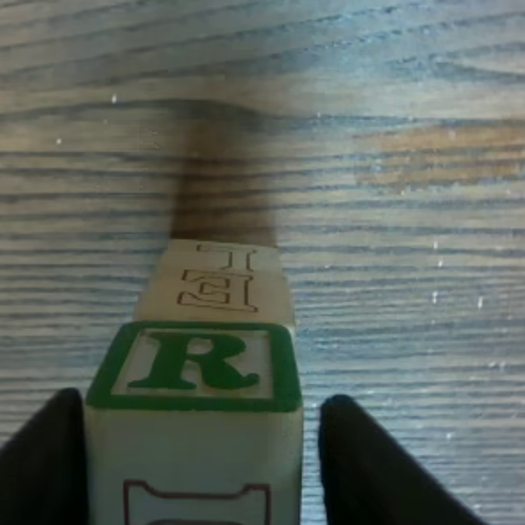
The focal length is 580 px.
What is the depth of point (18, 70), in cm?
15.6
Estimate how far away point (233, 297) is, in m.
0.115
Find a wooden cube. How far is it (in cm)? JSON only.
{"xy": [195, 415], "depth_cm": 7.8}
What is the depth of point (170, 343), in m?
0.096
